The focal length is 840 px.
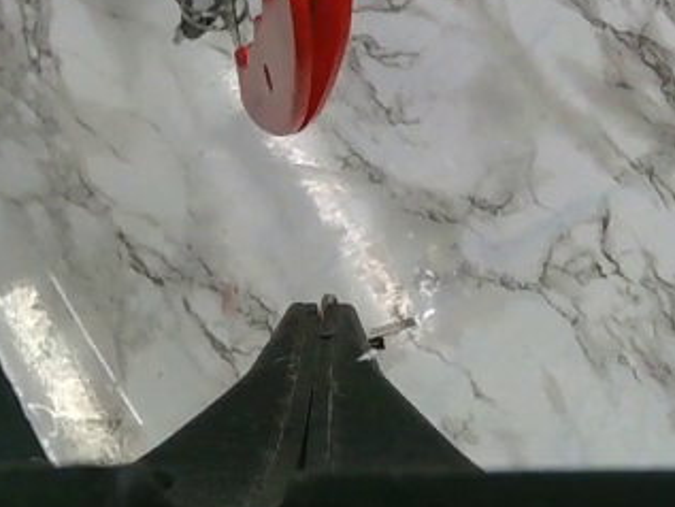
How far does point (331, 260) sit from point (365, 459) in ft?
0.878

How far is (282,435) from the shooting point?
0.289 feet

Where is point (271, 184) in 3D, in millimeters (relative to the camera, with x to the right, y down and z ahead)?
(-28, -30, 357)

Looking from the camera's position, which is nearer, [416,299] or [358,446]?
[358,446]

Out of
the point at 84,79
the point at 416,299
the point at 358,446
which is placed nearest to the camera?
the point at 358,446

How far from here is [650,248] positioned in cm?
34.7

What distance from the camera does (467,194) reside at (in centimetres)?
35.4

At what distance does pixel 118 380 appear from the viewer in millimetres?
339

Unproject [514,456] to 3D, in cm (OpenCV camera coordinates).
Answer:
(6.9, 7.9, 32.9)

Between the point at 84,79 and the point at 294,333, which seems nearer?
the point at 294,333

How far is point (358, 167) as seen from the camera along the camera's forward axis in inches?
14.08

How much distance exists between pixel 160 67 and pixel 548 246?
0.186m

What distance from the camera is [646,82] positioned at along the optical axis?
36.4 centimetres

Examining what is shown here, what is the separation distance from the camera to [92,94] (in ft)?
1.208

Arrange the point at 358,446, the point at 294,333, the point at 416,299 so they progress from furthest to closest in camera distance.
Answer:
1. the point at 416,299
2. the point at 294,333
3. the point at 358,446

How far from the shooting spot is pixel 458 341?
0.340 metres

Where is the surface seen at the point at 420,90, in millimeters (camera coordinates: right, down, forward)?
(37, -72, 365)

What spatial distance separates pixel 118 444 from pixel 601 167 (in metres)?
0.230

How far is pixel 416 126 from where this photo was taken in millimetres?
361

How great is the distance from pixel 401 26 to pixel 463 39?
0.028 m

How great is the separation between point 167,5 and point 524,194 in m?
0.182

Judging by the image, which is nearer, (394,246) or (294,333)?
(294,333)

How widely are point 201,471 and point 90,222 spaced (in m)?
0.294
